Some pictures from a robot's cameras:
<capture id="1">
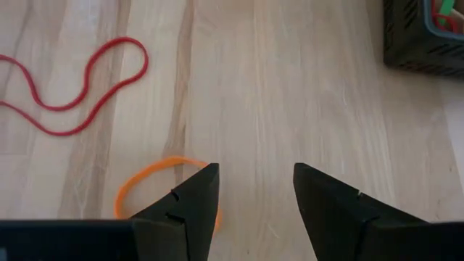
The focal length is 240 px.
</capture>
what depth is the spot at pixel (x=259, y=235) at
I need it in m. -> 0.141 m
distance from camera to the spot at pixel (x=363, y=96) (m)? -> 0.171 m
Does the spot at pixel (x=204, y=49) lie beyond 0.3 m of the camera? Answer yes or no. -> no
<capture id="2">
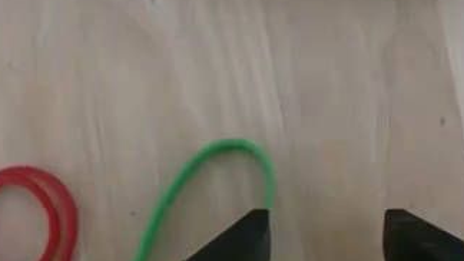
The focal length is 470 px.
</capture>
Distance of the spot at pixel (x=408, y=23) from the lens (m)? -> 0.124 m
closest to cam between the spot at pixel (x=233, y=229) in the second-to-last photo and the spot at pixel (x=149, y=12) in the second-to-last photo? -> the spot at pixel (x=233, y=229) in the second-to-last photo
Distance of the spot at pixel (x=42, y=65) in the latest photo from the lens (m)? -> 0.125 m
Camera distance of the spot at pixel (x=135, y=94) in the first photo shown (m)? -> 0.159 m
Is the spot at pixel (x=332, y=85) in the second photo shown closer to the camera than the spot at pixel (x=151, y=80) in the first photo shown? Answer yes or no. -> yes
